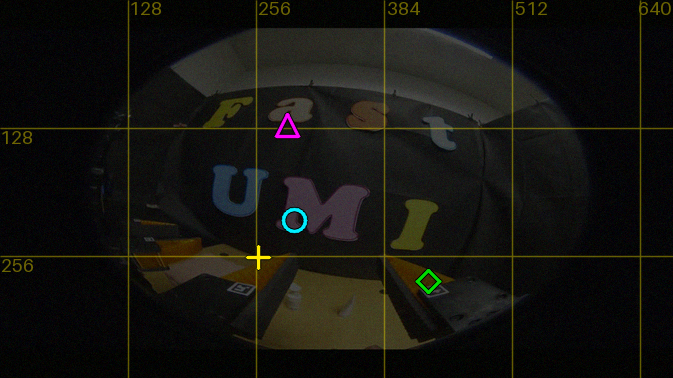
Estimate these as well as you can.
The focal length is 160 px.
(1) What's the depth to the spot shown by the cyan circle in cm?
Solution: 68.6 cm
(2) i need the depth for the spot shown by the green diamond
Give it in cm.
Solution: 8.1 cm
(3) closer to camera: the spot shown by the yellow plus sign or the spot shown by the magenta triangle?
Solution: The spot shown by the magenta triangle
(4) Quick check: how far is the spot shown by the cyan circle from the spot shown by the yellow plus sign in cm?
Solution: 38.6 cm
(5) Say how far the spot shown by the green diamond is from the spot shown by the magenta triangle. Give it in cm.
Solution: 80.6 cm
